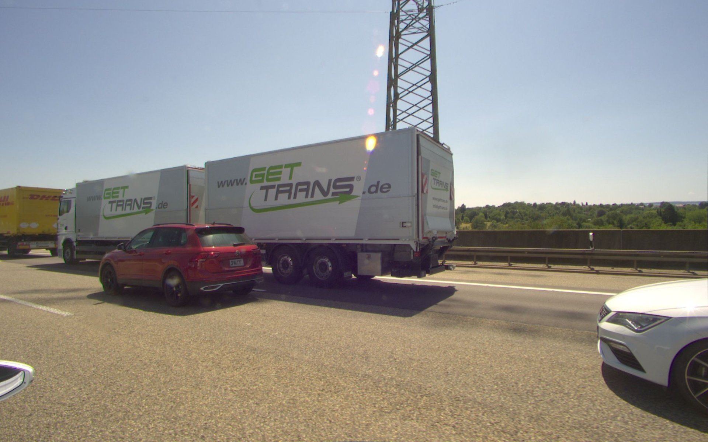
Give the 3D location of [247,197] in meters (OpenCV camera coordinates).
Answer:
(-3.13, -0.85, 10.64)

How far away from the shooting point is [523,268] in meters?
13.4

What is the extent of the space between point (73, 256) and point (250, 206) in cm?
1190

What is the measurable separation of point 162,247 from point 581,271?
12881mm

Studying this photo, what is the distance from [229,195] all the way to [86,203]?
9460mm

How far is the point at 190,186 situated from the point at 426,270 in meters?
8.40

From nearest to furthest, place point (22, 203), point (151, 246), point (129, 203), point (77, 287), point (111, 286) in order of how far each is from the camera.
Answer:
point (151, 246)
point (111, 286)
point (77, 287)
point (129, 203)
point (22, 203)

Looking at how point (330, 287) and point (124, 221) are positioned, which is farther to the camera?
point (124, 221)

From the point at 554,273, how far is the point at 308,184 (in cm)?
909

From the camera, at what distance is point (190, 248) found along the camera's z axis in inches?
279

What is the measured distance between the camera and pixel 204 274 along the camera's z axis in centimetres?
685

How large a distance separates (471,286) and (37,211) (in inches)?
993

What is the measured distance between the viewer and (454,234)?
9.62 m

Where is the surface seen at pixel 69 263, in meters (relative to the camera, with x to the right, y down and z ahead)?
(-12.92, 1.58, 16.43)

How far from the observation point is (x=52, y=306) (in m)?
7.25

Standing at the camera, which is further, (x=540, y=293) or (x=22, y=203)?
(x=22, y=203)

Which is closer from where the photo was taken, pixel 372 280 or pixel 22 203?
pixel 372 280

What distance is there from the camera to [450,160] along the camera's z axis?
32.9ft

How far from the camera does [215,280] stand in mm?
6956

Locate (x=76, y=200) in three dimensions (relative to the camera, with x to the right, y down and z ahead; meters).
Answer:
(-12.60, -1.18, 16.42)

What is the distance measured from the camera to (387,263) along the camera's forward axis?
29.0 feet

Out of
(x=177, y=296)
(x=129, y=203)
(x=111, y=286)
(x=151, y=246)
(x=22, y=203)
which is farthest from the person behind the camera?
(x=22, y=203)

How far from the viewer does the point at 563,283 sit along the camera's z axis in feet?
33.9
